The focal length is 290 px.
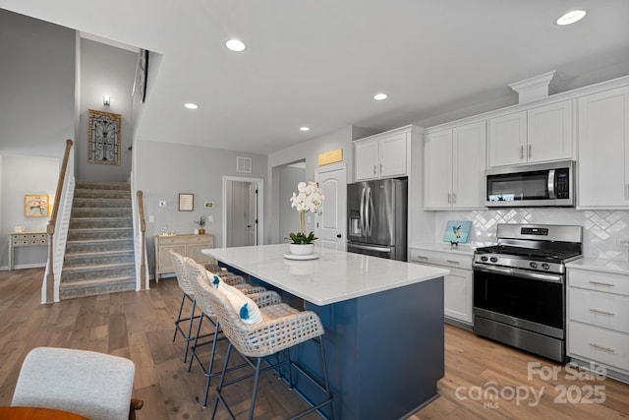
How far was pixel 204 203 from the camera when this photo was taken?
19.6 feet

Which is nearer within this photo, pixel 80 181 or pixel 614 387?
pixel 614 387

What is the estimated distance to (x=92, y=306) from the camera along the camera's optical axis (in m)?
3.88

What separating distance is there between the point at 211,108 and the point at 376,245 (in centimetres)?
280

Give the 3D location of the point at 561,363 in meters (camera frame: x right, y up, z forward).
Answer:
(2.07, -1.29, 2.46)

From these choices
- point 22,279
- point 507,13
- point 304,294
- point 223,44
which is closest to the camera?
point 304,294

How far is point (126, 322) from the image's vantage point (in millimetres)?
3352

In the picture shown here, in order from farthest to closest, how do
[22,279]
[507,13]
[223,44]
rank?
[22,279]
[223,44]
[507,13]

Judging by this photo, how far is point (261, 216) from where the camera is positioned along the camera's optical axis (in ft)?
21.9

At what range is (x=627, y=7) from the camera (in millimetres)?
1888

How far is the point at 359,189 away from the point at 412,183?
75 cm

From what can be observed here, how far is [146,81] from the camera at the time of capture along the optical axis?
12.8 ft

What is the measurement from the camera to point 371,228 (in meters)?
3.97

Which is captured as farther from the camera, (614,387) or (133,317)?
(133,317)

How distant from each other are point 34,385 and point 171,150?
5.28 metres

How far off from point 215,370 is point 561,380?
8.83 ft

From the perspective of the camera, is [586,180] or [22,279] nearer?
[586,180]

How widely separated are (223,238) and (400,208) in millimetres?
3894

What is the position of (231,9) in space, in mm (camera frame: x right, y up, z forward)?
(-542, 1309, 1914)

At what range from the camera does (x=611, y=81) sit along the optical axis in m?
2.44

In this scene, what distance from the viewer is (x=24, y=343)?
2.80 meters

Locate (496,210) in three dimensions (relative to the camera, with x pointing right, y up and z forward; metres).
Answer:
(2.12, 0.00, 3.40)

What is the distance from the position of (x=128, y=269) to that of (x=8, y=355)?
2.38 metres
